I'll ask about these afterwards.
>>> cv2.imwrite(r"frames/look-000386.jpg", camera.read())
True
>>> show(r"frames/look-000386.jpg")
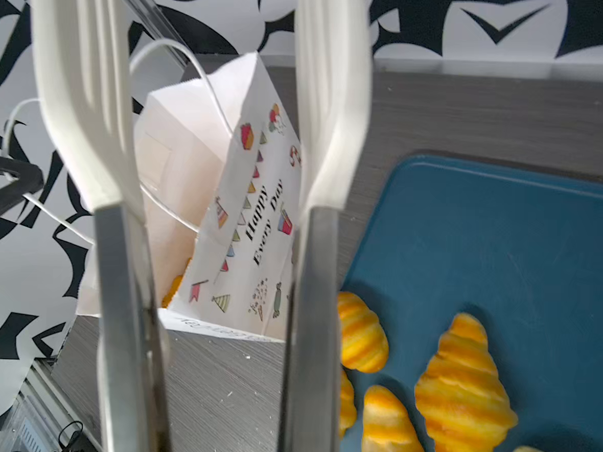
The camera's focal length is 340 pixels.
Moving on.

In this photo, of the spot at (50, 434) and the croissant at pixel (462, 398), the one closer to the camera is the croissant at pixel (462, 398).
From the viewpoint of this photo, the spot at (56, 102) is 57 mm away.
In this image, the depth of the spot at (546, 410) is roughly 379 mm.
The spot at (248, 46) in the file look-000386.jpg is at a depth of 700 mm.
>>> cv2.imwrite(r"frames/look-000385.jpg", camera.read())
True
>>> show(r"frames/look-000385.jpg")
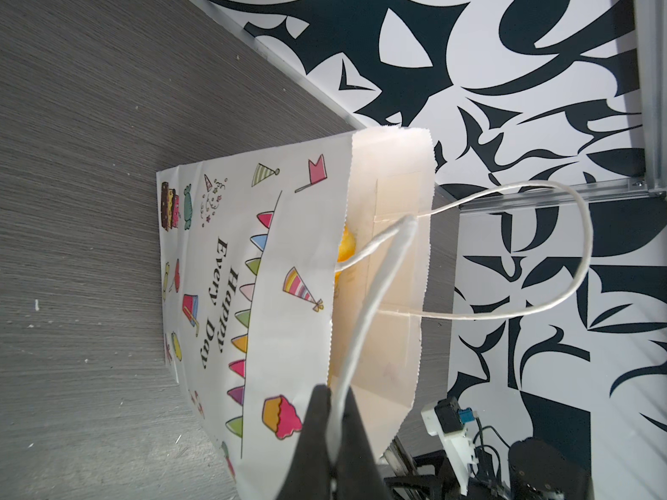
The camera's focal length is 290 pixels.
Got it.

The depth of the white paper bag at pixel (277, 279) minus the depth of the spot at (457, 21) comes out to -230 mm.
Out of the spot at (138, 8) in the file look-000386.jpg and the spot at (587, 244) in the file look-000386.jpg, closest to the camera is the spot at (587, 244) in the file look-000386.jpg.
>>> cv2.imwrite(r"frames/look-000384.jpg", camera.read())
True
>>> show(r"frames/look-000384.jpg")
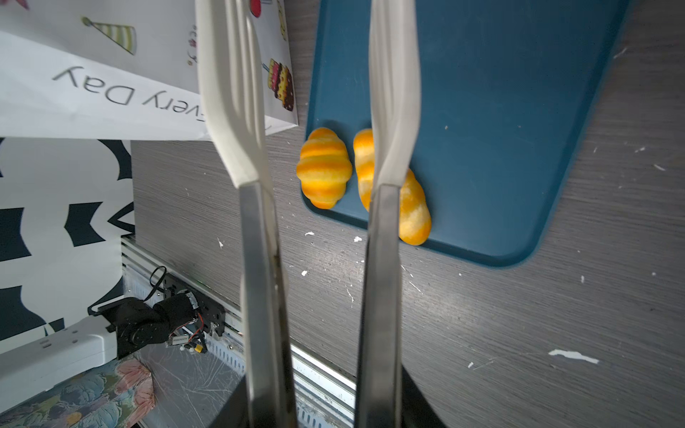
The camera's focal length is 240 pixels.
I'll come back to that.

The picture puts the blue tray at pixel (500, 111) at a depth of 223 mm.
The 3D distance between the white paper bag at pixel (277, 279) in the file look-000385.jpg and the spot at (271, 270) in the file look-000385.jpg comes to 7 mm.
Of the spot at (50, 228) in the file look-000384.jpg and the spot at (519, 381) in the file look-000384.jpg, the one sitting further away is the spot at (50, 228) in the file look-000384.jpg.
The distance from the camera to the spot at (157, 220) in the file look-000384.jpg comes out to 551 mm.
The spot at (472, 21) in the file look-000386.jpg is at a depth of 480 mm.
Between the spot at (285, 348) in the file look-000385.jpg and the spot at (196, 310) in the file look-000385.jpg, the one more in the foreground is the spot at (285, 348) in the file look-000385.jpg.
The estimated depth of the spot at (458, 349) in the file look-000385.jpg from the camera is 874 mm.
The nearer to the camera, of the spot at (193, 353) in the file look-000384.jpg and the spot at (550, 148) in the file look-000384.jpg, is the spot at (550, 148) in the file look-000384.jpg.
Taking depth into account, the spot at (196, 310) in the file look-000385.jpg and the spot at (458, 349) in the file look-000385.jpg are 844 mm apart.
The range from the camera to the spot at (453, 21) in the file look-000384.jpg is 230 mm.
